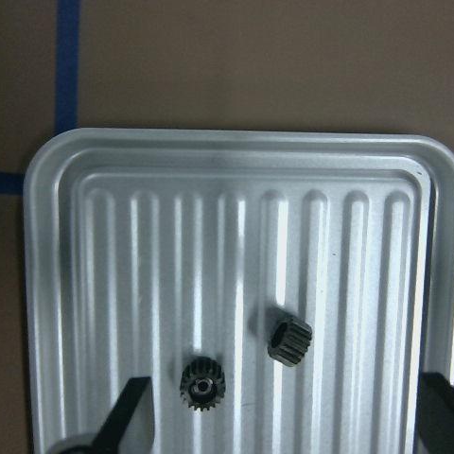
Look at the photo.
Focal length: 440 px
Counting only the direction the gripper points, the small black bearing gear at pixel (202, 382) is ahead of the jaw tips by 5 cm.
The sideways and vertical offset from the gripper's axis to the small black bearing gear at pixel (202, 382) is 3 cm left and 2 cm down.
